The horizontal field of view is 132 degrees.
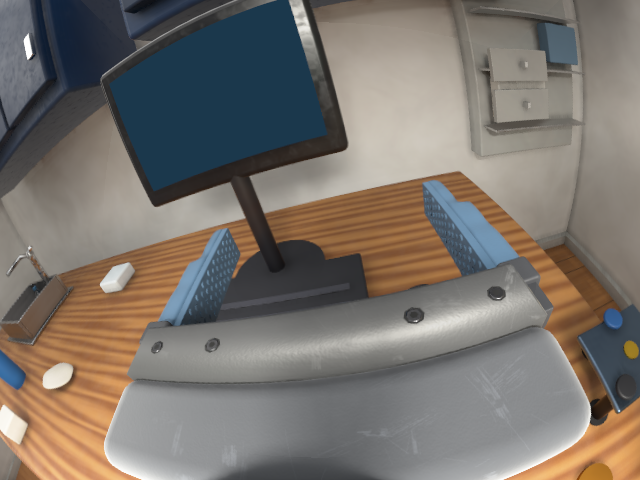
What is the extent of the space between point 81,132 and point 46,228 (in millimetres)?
1190

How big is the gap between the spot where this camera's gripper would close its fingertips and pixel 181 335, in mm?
101

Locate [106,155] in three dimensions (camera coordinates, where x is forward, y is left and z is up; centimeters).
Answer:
(136.4, 138.3, 54.7)

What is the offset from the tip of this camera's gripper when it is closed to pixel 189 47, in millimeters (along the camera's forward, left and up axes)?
(282, 275, 390)

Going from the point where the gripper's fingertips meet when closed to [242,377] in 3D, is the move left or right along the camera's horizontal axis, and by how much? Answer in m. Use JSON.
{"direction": "left", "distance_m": 0.020}

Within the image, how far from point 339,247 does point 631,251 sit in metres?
1.91

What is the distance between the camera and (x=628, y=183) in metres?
0.89

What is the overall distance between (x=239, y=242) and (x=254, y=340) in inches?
39.93

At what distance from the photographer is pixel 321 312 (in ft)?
0.22

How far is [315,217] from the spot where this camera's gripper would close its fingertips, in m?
0.89

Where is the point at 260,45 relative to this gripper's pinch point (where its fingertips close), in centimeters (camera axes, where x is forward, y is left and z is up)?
(29.3, 12.0, 37.3)

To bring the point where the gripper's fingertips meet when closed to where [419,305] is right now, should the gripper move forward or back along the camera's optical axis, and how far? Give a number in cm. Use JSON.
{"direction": "back", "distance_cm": 9.3}

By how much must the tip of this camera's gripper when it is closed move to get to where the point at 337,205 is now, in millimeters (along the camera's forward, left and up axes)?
(921, -65, 123)

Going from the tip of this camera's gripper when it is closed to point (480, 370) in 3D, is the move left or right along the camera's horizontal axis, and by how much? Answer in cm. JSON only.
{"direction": "right", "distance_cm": 2.6}

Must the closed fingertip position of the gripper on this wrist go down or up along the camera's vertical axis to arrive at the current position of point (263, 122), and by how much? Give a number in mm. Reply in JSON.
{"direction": "up", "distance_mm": 235}

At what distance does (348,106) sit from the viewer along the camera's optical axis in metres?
1.27

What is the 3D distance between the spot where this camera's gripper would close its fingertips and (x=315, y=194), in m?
1.42

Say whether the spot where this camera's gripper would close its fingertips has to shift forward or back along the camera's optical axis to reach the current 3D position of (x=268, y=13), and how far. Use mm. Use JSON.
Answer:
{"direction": "forward", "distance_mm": 255}

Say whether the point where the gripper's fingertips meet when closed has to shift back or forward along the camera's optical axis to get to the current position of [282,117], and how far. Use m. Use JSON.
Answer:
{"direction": "forward", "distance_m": 0.379}

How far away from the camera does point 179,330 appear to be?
7.2 cm
